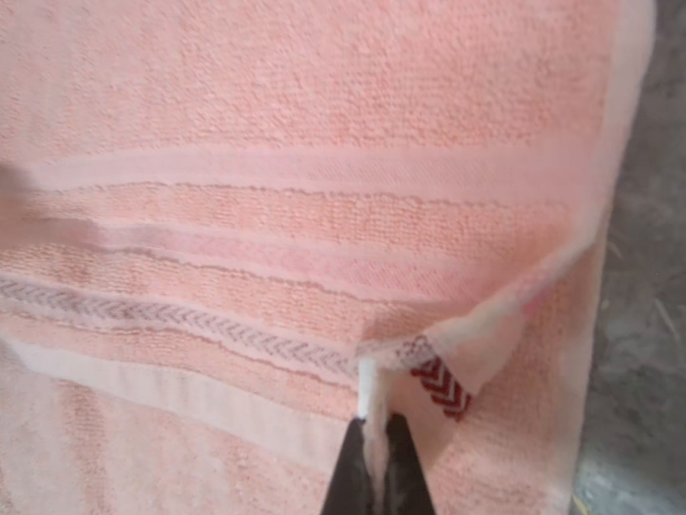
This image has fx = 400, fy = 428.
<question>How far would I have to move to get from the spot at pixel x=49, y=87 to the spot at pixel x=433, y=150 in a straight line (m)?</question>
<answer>That's roughly 0.171 m.</answer>
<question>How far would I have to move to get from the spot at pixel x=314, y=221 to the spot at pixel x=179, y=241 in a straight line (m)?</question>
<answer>That's roughly 0.054 m.</answer>
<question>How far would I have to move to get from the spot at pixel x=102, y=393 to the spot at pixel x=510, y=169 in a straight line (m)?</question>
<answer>That's roughly 0.181 m.</answer>
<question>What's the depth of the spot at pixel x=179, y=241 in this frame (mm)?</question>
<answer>143 mm.</answer>
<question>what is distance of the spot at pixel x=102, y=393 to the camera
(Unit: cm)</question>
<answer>About 18.2 cm from the camera.</answer>
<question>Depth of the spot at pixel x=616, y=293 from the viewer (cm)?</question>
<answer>Approximately 9.3 cm.</answer>
